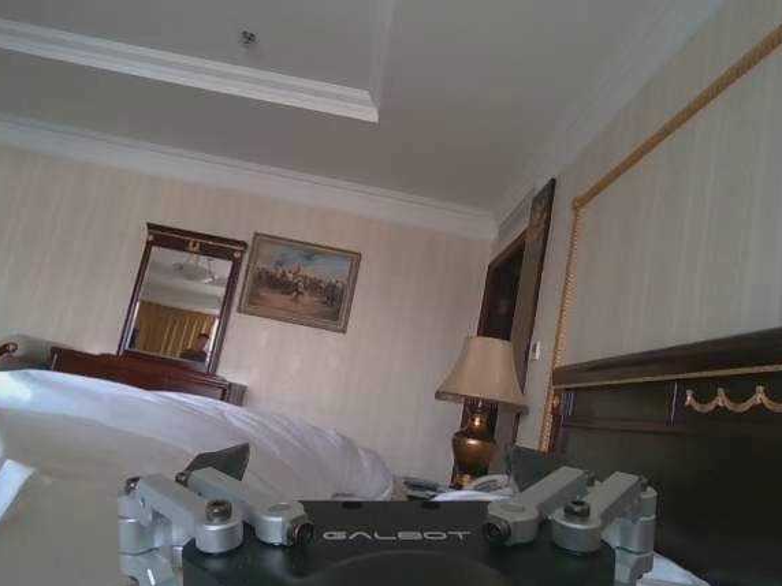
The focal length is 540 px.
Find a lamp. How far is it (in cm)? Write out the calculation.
Location: (481, 379)
Opposite edges: (469, 337), (491, 458)
Size in the image = √((491 - 469)² + (458 - 337)²) = 123 px
Actual size ≈ 56.2 cm
Distance = focal length × actual size / size in the image = 540 × 56.2 / 123 = 246.7 cm
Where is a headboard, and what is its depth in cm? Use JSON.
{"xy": [696, 417], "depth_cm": 123.6}
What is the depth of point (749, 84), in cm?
137.3
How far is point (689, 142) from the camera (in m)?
1.59
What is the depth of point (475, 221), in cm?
393.1
